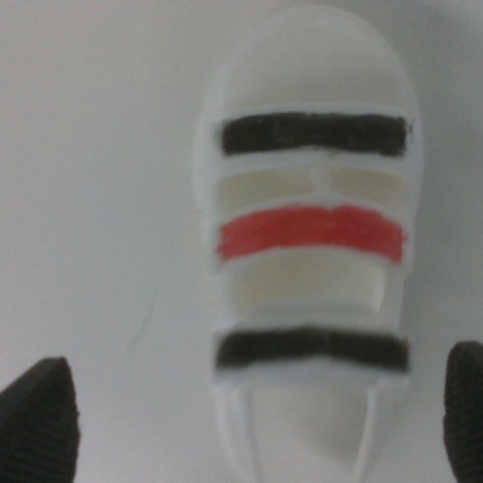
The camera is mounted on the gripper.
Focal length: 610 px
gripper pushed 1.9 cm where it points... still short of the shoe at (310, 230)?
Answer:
no
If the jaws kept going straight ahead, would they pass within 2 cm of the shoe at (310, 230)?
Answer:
no
